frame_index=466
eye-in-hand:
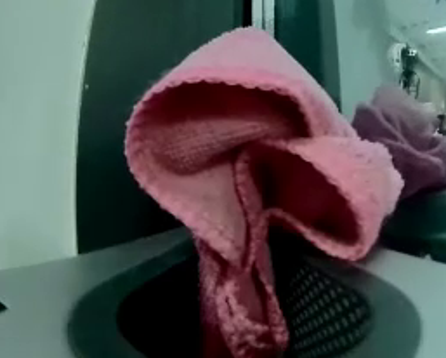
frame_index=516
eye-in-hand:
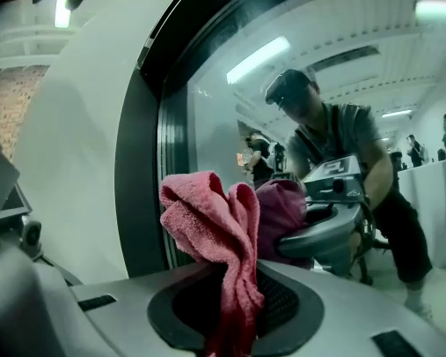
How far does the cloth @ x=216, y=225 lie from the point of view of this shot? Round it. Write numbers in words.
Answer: Eight centimetres.
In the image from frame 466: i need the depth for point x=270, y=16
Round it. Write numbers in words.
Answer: Sixteen centimetres.
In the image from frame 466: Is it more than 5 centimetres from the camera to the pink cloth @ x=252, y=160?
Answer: Yes.
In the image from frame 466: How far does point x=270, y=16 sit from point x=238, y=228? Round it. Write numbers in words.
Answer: Fifteen centimetres.
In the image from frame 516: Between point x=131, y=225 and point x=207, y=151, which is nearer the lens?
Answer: Point x=131, y=225.
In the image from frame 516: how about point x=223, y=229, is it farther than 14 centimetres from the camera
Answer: No.
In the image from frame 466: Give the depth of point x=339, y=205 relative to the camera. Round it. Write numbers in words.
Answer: Eight centimetres.
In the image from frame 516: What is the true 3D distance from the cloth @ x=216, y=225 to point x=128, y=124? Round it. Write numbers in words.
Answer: Thirty-five centimetres.
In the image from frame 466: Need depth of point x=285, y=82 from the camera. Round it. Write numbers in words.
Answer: Seven centimetres.
